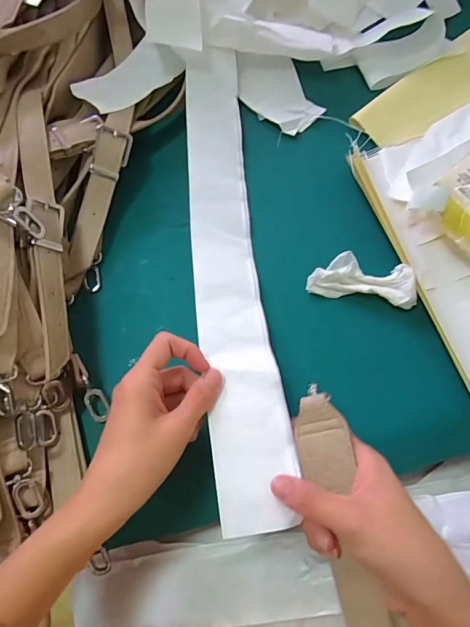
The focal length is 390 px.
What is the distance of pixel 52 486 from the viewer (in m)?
0.309

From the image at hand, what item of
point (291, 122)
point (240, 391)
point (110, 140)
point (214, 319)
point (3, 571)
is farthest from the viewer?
point (291, 122)

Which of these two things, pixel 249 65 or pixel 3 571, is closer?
pixel 3 571

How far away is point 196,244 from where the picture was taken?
373 millimetres

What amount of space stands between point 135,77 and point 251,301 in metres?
0.301

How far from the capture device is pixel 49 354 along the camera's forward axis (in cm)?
29.8

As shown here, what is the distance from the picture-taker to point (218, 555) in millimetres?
312

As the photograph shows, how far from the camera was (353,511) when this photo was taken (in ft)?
0.777

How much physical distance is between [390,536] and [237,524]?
0.096 metres

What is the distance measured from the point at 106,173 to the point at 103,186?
0.012 metres

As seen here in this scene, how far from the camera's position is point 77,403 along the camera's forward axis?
33.5 centimetres

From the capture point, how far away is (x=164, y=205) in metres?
0.423

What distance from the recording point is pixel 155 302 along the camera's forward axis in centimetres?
38.0

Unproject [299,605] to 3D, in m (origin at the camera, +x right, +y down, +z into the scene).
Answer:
(0.046, 0.211, 0.283)

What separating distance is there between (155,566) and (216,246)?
28.7 cm

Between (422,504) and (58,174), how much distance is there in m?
0.455

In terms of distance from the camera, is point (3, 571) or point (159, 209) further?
point (159, 209)

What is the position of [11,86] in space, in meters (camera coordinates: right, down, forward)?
(-0.231, -0.235, 0.406)

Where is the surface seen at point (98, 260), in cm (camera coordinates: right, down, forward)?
(-13.6, -5.3, 39.2)

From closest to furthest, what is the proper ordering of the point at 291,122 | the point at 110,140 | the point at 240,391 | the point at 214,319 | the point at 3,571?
1. the point at 3,571
2. the point at 240,391
3. the point at 214,319
4. the point at 110,140
5. the point at 291,122

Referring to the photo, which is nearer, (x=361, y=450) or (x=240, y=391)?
(x=361, y=450)

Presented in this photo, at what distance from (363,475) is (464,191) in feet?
0.863

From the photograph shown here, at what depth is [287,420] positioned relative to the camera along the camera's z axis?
29.6 cm
